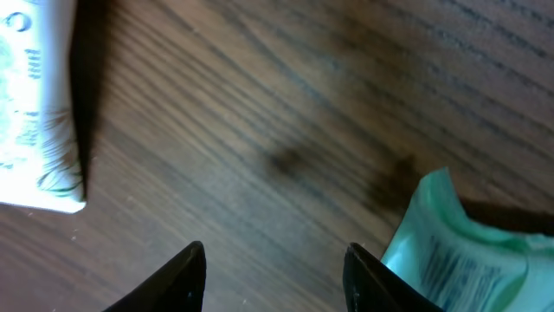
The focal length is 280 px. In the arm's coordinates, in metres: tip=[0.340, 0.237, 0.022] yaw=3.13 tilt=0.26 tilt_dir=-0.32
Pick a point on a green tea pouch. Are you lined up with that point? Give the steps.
Green tea pouch: pixel (478, 267)
Spot straight below the gripper: (291, 213)
Gap right in the picture: about 0.070 m
Gap up in the picture: about -0.006 m
Picture right, in the arm's axes = (cos(yaw), sin(yaw)) = (cos(3.13), sin(3.13)) = (-1.000, 0.012)
Picture up, in the arm's axes = (-sin(yaw), cos(yaw)) = (-0.012, -1.000)
Move = gap right * picture right + gap up * picture up = 0.070 * (-1.000, 0.012) + (-0.006) * (-0.012, -1.000) = (-0.070, 0.007) m
Target = tip + move = (0.340, 0.237) + (-0.070, 0.007) = (0.270, 0.244) m
Length of the move = sqrt((-0.070)^2 + 0.007^2) = 0.070 m
Lined up (within 0.02 m)? 0.070 >= 0.02, so no
